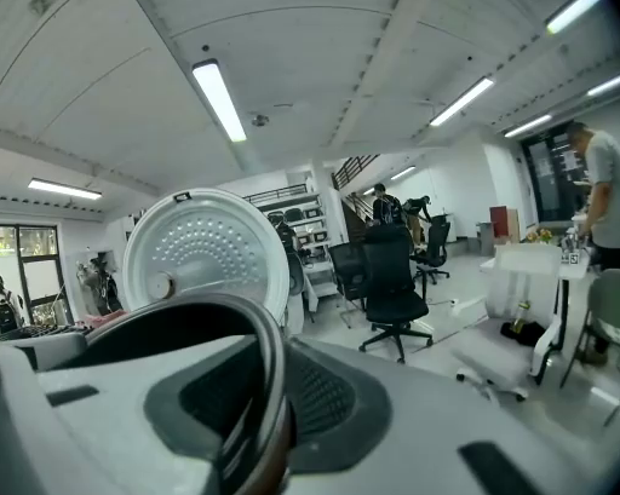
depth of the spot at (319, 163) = 356.7 cm
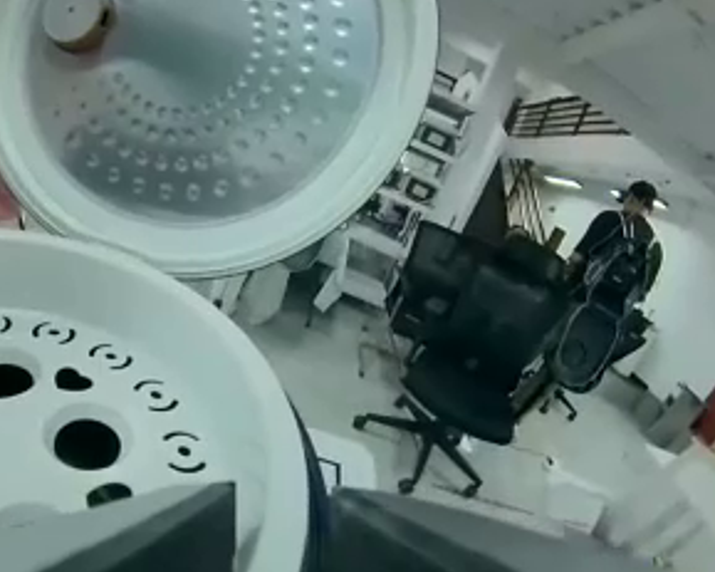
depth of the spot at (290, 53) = 18.1 cm
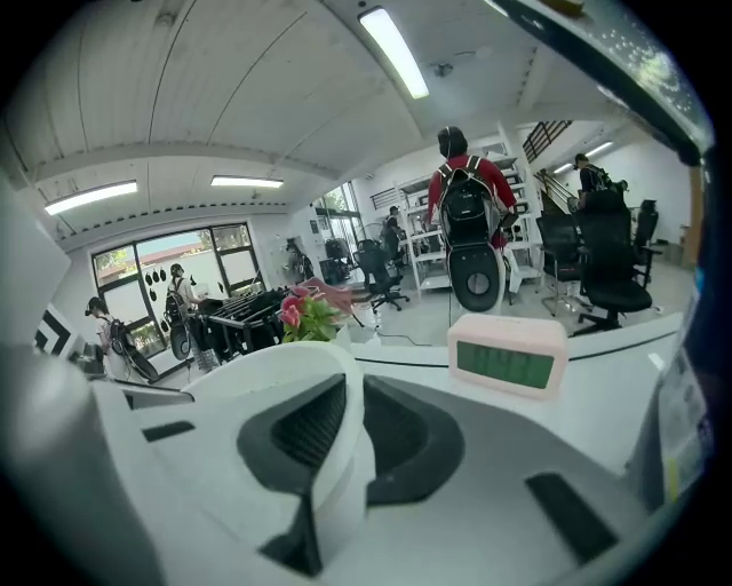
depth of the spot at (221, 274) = 326.3 cm
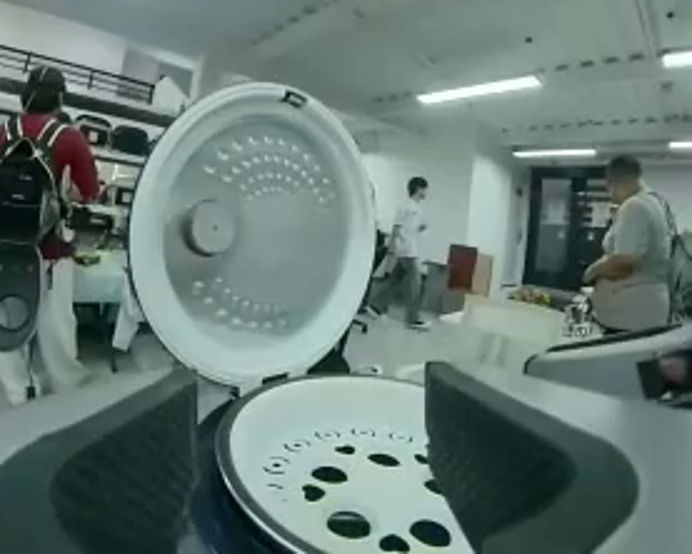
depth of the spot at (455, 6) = 237.7 cm
